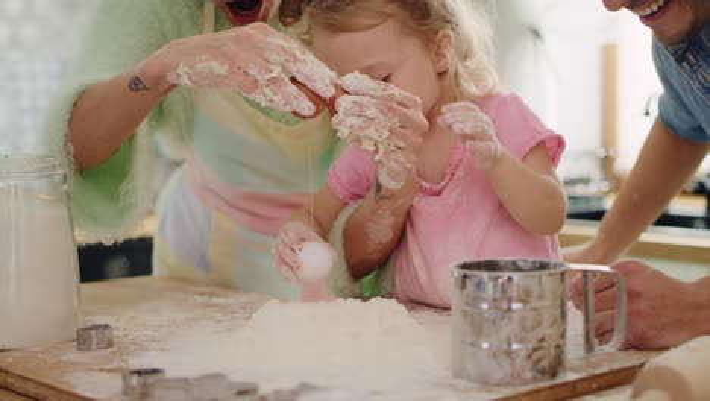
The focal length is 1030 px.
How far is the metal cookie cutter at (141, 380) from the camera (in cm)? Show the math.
Edge pixels: (122, 377), (164, 373)
Actual span across the view ≈ 4.5 cm
Span in pixels = √((164 − 122)² + (377 − 373)²) = 42 px
Depth = focal length × actual span / span in pixels = 1030 × 4.5 / 42 = 110.4 cm
